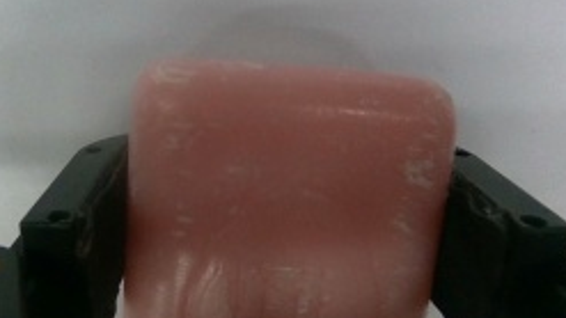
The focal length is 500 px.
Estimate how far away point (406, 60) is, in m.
0.103
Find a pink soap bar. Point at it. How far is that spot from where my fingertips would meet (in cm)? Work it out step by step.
Where the fingertips would meet: pixel (258, 179), depth ≈ 11.2 cm
Pink soap bar: pixel (292, 156), depth ≈ 6.5 cm
Forward = object depth - fingertip depth = 6.5 - 11.2 = -4.7 cm
Right of the fingertips ≈ 0.1 cm
Down from the fingertips ≈ -0.6 cm
Straight-line distance = √(forward² + right² + down²) = √((-4.7)² + 0.1² + (-0.6)²) = 4.7 cm
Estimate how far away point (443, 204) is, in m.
0.070
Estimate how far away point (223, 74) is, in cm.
6.5
